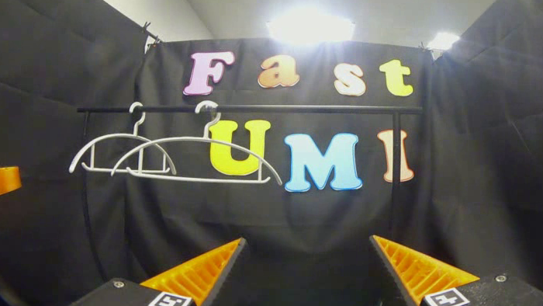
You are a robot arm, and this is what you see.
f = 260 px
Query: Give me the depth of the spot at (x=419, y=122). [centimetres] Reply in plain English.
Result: In camera coordinates, the spot at (x=419, y=122) has a depth of 111.2 cm.
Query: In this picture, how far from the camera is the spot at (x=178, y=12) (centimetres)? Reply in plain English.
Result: The distance between the lens and the spot at (x=178, y=12) is 236.6 cm.
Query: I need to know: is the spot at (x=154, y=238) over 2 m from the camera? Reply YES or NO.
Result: NO
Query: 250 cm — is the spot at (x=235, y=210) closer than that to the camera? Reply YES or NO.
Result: YES
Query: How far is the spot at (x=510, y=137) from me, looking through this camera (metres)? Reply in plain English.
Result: From the lens, the spot at (x=510, y=137) is about 0.530 m away.
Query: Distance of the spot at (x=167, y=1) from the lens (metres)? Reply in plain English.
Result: Along the camera's viewing axis, the spot at (x=167, y=1) is 2.132 m out.
